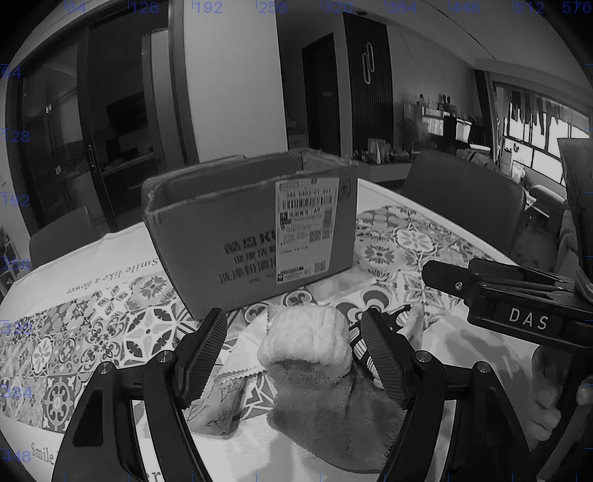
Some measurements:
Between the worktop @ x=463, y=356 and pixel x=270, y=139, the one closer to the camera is the worktop @ x=463, y=356.
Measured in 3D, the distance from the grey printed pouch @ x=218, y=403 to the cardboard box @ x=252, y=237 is 6.3 inches.
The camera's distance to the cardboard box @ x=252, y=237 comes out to 8.9 inches.
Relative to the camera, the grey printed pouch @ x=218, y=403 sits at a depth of 5.9 inches.
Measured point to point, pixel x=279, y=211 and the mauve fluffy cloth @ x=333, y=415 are 7.6 inches apart.
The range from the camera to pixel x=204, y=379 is 3.0 inches.
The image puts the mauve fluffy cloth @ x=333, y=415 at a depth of 5.7 inches.
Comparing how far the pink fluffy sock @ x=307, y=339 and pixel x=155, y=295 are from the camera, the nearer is the pink fluffy sock @ x=307, y=339.
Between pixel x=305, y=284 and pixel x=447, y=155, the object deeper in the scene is pixel x=447, y=155.
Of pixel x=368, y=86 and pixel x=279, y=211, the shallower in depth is pixel x=279, y=211.
